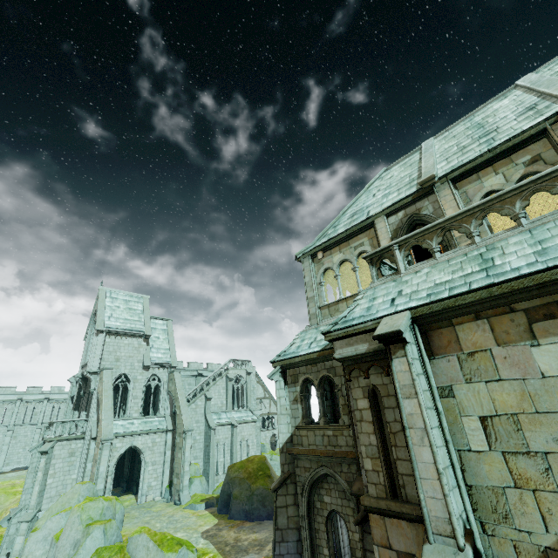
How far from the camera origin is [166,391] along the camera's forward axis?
31.2 m

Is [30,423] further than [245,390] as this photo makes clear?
Yes

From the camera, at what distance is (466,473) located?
5.67 meters

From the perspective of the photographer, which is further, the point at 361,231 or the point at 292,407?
the point at 361,231

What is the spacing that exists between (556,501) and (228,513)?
2189 cm

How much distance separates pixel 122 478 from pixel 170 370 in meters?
14.8

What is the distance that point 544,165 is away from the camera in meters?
8.60

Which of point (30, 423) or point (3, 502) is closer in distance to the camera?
point (3, 502)

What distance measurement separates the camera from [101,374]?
27.0m

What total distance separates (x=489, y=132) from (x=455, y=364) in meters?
10.1

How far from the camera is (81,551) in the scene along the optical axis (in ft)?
49.5

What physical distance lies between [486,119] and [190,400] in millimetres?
36046

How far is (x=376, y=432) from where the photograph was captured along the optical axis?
23.6ft

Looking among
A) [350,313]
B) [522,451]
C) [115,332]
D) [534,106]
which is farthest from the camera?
[115,332]

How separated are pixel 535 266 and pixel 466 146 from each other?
8336mm

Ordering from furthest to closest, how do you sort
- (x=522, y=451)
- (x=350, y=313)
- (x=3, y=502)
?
(x=3, y=502)
(x=350, y=313)
(x=522, y=451)

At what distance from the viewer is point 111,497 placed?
1828 centimetres

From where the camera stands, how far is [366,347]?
7.70m

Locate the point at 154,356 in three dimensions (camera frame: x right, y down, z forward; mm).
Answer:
(-14104, 8759, 31672)

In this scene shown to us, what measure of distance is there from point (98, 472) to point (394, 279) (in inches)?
1020

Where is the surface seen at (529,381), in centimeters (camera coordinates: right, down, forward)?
(478, 195, 532)

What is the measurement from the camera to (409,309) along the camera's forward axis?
22.8ft

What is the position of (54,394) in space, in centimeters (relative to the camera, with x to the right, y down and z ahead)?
(-4184, 2153, 5200)
